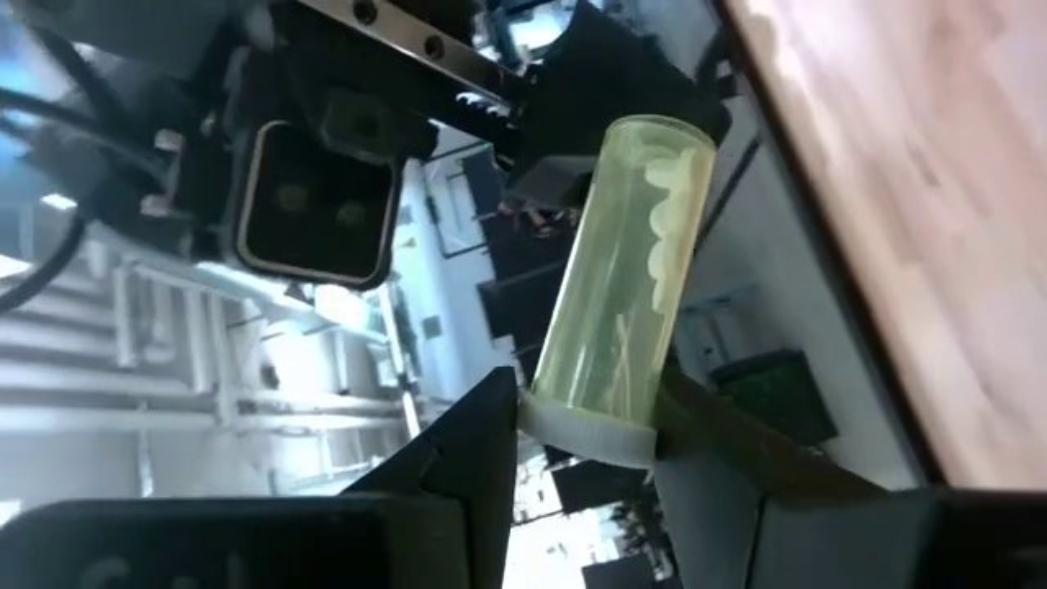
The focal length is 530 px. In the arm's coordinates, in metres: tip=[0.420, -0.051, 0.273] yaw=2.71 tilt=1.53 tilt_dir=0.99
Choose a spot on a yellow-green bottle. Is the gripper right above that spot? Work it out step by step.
Yellow-green bottle: pixel (630, 270)
Spot straight below the gripper: right of the picture
Gap right in the picture ≈ -0.023 m
Gap up in the picture ≈ 0.008 m
Picture right, in the arm's axes = (cos(yaw), sin(yaw)) = (cos(2.71), sin(2.71)) = (-0.908, 0.418)
Picture up, in the arm's axes = (-sin(yaw), cos(yaw)) = (-0.418, -0.908)
Move = gap right · picture right + gap up · picture up = -0.023 · (-0.908, 0.418) + 0.008 · (-0.418, -0.908) = (0.018, -0.017) m
Target = tip + move = (0.420, -0.051) + (0.018, -0.017) = (0.438, -0.068) m
Length of the move = √(0.018² + (-0.017)²) = 0.025 m
Lined up (within 0.02 m)? 0.025 ≥ 0.02, so no
